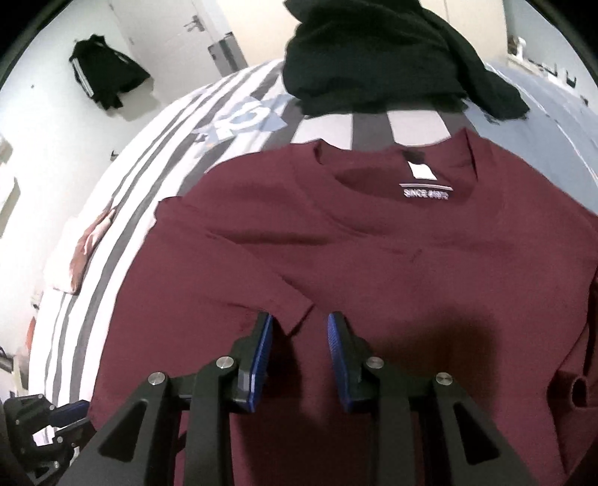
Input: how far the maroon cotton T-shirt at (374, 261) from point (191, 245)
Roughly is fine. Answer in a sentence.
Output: They're about 0.13 m apart.
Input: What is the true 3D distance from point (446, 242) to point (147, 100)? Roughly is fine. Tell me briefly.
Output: Around 2.64 m.
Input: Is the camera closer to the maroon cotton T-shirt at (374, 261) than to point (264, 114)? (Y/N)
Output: Y.
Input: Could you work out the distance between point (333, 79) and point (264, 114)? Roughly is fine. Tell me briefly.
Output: Around 0.12 m, point to point.
